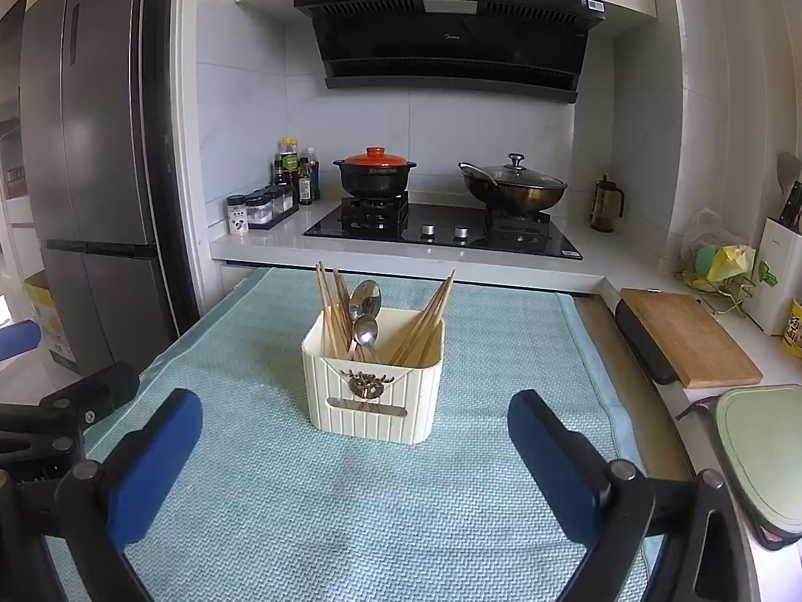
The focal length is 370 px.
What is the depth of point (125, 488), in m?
0.064
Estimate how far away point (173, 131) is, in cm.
78.9
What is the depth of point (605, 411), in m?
0.428
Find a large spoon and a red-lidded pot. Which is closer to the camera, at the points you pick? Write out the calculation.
Large spoon: at (367, 300), depth ≈ 47.6 cm
Red-lidded pot: at (374, 174), depth ≈ 102.4 cm
Compare the depths: 47.6 < 102.4
Answer: large spoon
